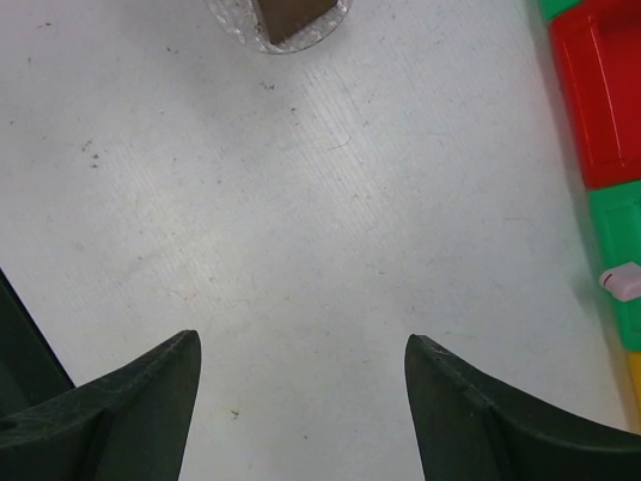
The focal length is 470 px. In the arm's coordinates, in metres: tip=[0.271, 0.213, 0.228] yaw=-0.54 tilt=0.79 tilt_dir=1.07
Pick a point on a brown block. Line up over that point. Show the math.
Brown block: at (281, 17)
Spot straight below the gripper: (316, 285)
Gap right in the picture ≈ -0.023 m
Gap up in the picture ≈ 0.186 m
Picture right, in the arm's axes = (cos(yaw), sin(yaw)) = (cos(-0.54), sin(-0.54)) = (0.858, -0.514)
Picture up, in the arm's axes = (-sin(yaw), cos(yaw)) = (0.514, 0.858)
Move = gap right × picture right + gap up × picture up = -0.023 × (0.858, -0.514) + 0.186 × (0.514, 0.858) = (0.076, 0.171) m
New position = tip + move = (0.271, 0.213) + (0.076, 0.171) = (0.347, 0.384) m
Distance to move = √(0.076² + 0.171²) = 0.187 m
Lined up already (within 0.02 m)? 0.187 ≥ 0.02, so no
